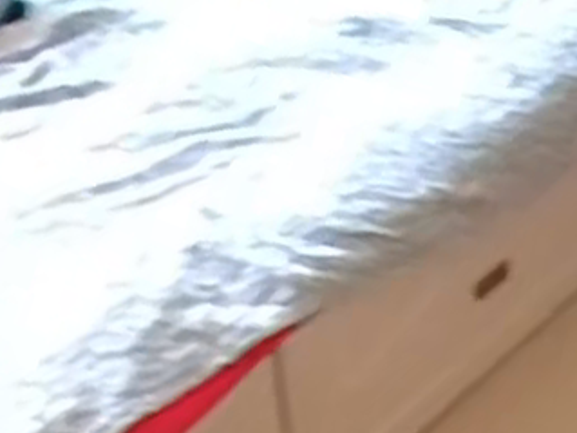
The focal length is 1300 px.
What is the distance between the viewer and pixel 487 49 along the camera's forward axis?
1644 mm

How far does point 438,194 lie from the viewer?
1.504 meters

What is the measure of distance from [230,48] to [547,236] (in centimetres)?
48.0

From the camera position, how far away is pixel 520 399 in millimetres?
1672

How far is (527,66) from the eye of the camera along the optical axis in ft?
5.392

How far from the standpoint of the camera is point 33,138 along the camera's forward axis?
1570mm

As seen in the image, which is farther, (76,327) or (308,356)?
(308,356)

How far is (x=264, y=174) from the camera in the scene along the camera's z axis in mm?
1522

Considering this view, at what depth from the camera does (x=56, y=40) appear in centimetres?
173.1

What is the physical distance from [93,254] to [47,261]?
52 millimetres

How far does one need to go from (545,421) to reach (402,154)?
42.6 centimetres

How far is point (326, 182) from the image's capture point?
1502 millimetres

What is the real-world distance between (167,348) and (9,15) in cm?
65.5

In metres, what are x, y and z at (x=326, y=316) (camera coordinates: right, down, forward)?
(0.043, 0.112, 1.452)

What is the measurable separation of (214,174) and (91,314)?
0.861 feet

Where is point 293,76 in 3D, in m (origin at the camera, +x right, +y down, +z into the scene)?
(0.007, -0.178, 1.662)

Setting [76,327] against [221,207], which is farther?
[221,207]

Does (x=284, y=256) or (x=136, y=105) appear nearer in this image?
(x=284, y=256)

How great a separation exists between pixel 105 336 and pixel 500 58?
64.1 cm

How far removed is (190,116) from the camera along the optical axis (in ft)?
5.313

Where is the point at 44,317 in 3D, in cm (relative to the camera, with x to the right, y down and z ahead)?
(-25.6, 10.6, 136.7)
